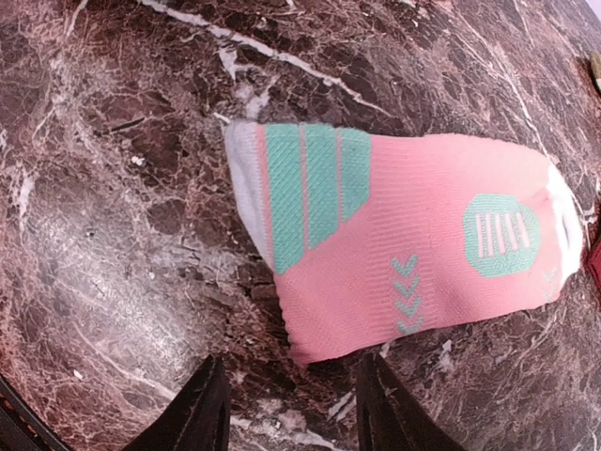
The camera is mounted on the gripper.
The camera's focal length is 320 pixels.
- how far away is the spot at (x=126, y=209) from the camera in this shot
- About 130 mm from the camera.
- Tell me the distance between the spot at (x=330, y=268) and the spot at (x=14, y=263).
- Roughly 150 mm.
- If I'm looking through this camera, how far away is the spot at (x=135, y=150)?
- The spot at (x=135, y=150) sits about 133 mm away.
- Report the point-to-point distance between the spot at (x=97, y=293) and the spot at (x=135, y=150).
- About 67 mm apart.
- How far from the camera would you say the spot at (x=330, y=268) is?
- About 120 mm.
